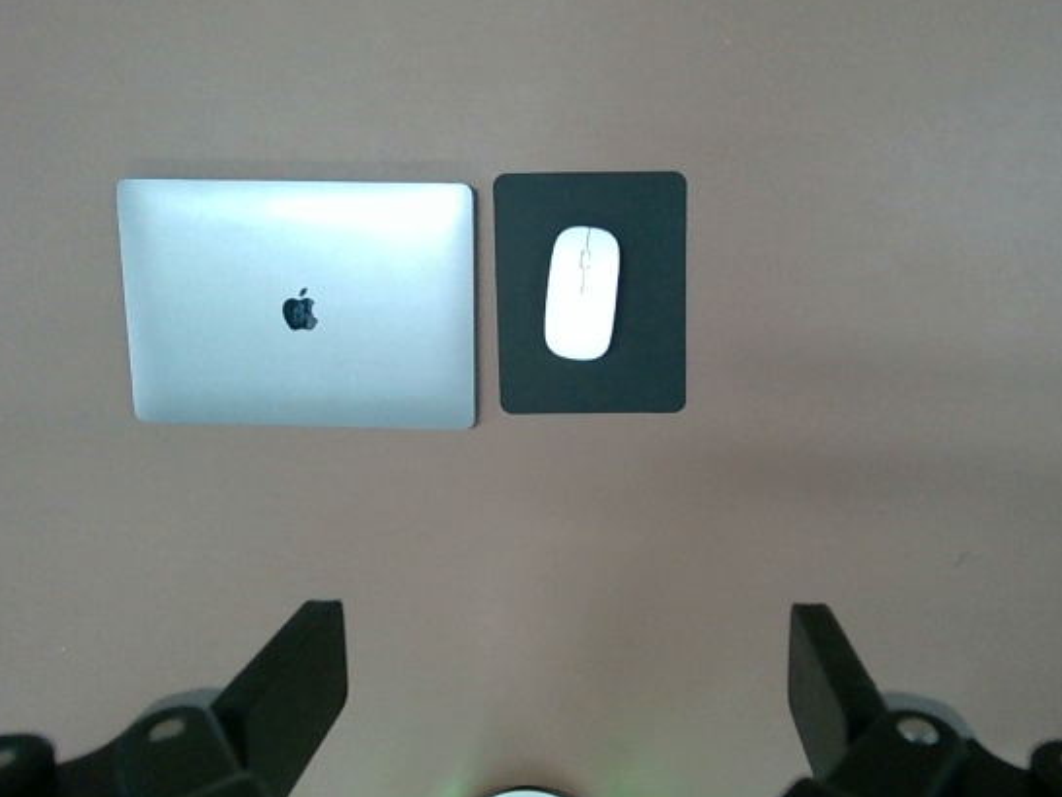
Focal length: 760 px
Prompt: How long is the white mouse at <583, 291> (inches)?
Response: close to 4.4 in

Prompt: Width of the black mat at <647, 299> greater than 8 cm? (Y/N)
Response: Y.

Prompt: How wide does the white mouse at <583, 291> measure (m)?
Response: Around 0.059 m across.

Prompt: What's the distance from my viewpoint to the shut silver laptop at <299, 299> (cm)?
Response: I'd say 64.8 cm.

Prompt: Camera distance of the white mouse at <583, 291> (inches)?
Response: 25.2 in.

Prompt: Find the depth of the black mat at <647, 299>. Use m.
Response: Its depth is about 0.656 m.

